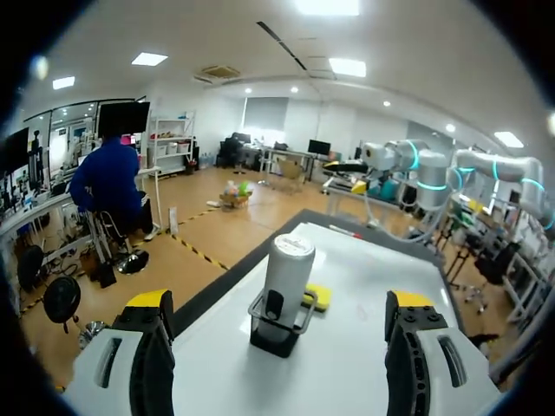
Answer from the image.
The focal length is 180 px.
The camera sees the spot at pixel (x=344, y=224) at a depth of 76.3 cm.
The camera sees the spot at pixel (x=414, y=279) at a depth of 44.2 cm.
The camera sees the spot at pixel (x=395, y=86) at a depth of 234.2 cm.
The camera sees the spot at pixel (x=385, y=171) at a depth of 45.4 cm.
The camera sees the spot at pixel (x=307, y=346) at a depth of 25.5 cm.
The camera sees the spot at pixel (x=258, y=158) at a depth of 527.0 cm.
